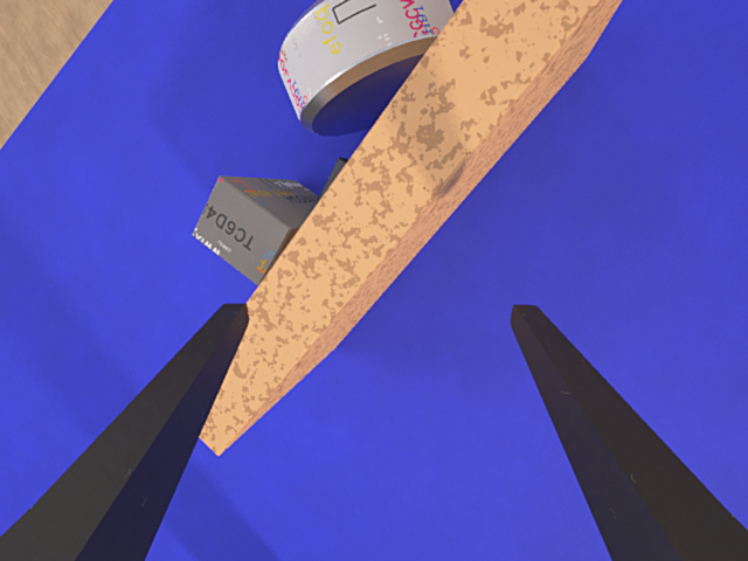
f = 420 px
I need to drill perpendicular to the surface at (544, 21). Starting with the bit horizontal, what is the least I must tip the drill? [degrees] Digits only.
90
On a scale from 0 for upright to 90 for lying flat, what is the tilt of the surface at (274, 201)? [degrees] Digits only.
0
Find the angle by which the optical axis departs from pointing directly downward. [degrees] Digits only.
21
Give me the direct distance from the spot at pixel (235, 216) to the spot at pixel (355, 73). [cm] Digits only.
8.5
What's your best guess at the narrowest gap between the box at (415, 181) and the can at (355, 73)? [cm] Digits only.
1.3
